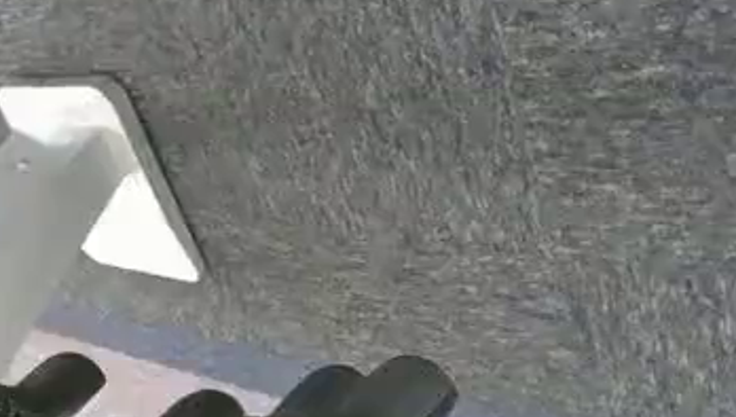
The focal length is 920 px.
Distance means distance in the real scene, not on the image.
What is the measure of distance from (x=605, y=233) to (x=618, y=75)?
149mm

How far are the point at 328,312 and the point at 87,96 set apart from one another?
388 mm

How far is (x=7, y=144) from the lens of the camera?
46.89 inches

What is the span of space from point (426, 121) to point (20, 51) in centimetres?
59.5

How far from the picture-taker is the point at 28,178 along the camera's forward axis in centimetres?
107.3

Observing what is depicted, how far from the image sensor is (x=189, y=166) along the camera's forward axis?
1.08m

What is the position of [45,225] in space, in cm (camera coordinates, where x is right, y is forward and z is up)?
(-37.6, 102.7, -1.7)

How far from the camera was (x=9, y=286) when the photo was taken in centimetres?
99.0

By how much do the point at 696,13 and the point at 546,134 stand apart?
15.5 centimetres

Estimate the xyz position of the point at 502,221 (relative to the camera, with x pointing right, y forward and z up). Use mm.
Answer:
(116, 874, -13)

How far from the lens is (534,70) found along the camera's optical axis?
0.77m

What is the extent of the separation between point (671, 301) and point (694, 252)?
6.0cm

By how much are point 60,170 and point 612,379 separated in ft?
2.14

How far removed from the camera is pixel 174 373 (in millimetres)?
1418

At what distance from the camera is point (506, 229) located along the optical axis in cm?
87.4

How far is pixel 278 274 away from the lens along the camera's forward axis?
1110mm

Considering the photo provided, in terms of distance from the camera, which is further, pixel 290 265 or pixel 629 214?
pixel 290 265

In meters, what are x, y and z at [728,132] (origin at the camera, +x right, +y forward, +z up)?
(0.247, 0.712, 0.051)

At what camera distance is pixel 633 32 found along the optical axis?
70.6 cm
